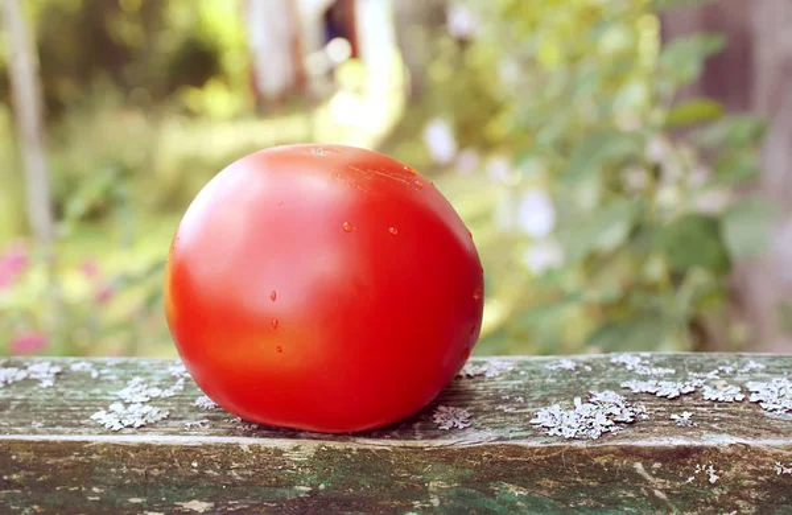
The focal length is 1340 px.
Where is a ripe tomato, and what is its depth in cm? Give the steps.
Pixel: (324, 288)
Edges: (168, 275), (479, 304)
Size in the image = sqrt((479 - 168)^2 + (304 - 275)^2) = 312 px
Real size: about 7.7 cm
Distance from the camera = focal length * real size / size in the image = 1340 * 7.7 / 312 = 33.1 cm
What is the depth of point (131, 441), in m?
0.34
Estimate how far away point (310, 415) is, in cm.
33.0
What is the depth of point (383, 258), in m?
0.33
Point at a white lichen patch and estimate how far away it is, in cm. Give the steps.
Pixel: (589, 416)
Edges: (531, 423), (644, 408)
Size in the image = sqrt((644 - 531)^2 + (423 - 408)^2) = 114 px
Real size: about 2.9 cm
Distance from the camera = focal length * real size / size in the image = 1340 * 2.9 / 114 = 34.1 cm
